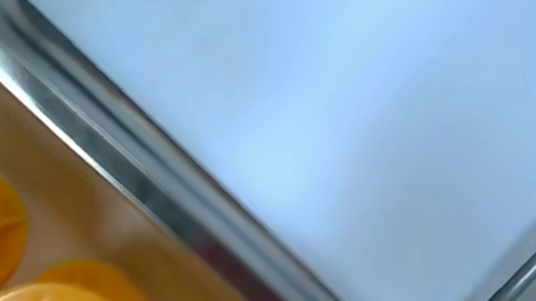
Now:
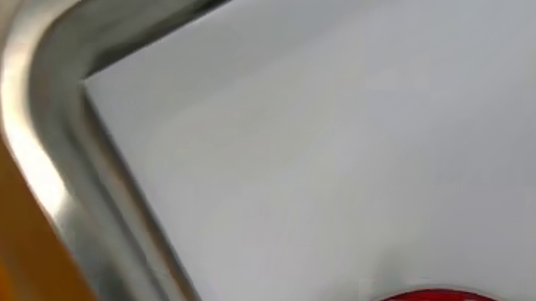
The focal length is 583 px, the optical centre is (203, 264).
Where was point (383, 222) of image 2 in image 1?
[323, 21]
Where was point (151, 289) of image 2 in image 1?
[133, 144]
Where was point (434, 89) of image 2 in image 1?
out of view
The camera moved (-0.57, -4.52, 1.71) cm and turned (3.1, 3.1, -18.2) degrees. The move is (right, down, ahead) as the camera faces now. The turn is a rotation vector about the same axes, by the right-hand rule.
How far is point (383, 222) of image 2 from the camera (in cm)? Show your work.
Match in image 1: (323, 21)
Lens distortion: small
Without the rotation = (323, 21) rotated by (-3.1, -3.1, 18.2) degrees = (352, 102)
Parallax in y = 102 - 222 = -120 px
Pixels from centre = 102 - 264 = -162 px
Depth = (focal length * move down - pixels from centre * move ahead) / parallax = (583 * (-4.52) - (-162) * 1.71) / (-120) = (-2635.16 - (-277.02)) / (-120) = -2358.14 / (-120) = 19.7 cm
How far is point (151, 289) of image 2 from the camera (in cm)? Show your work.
Match in image 1: (133, 144)
Lens distortion: small
Without the rotation = (133, 144) rotated by (-3.1, -3.1, 18.2) degrees = (138, 155)
Parallax in y = 155 - 289 = -134 px
Pixels from centre = 155 - 264 = -109 px
Depth = (focal length * move down - pixels from centre * move ahead) / parallax = (583 * (-4.52) - (-109) * 1.71) / (-134) = (-2635.16 - (-186.39)) / (-134) = -2448.77 / (-134) = 18.3 cm
